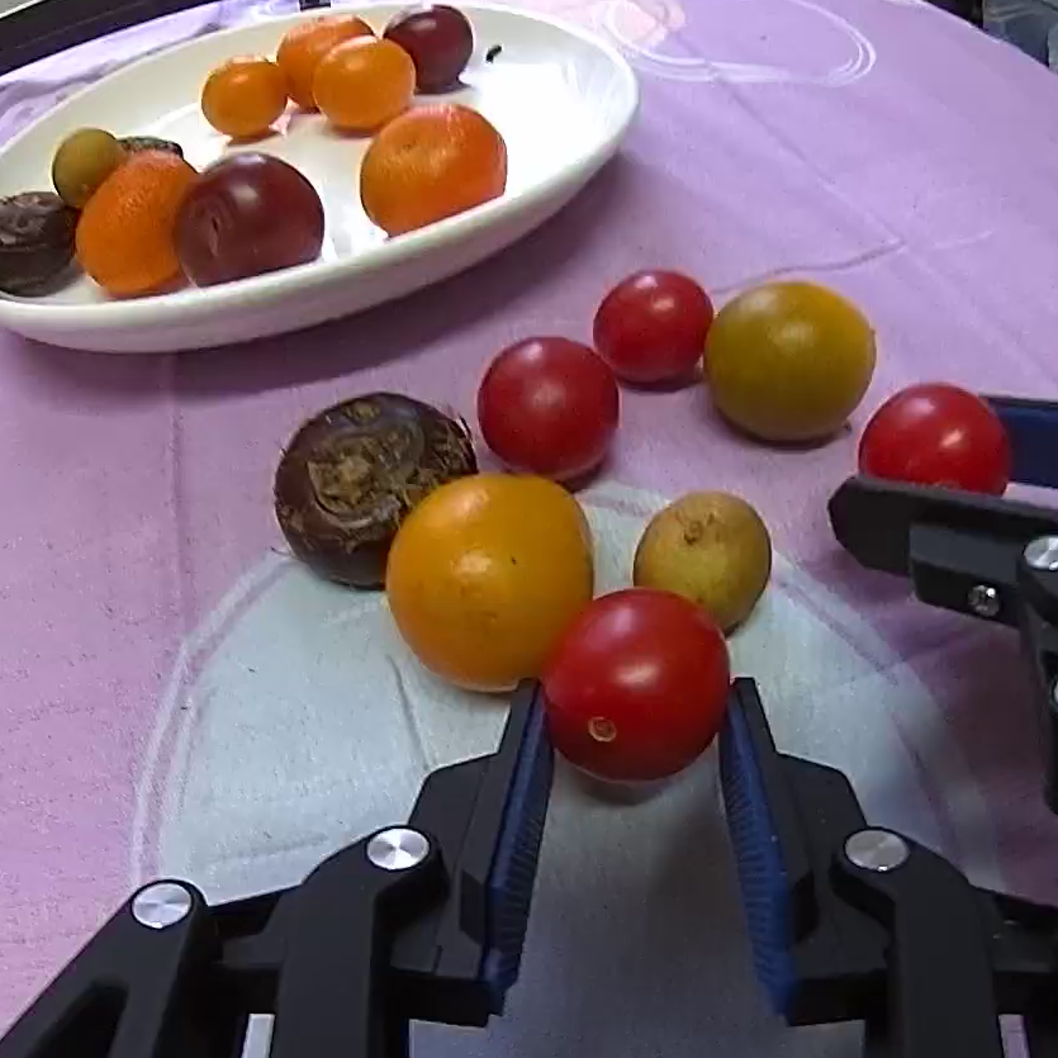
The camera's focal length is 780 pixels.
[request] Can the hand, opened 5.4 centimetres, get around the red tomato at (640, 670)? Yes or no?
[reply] Yes.
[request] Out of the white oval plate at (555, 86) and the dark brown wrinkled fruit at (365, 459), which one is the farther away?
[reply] Of the white oval plate at (555, 86) and the dark brown wrinkled fruit at (365, 459), the more distant from the viewpoint is the white oval plate.
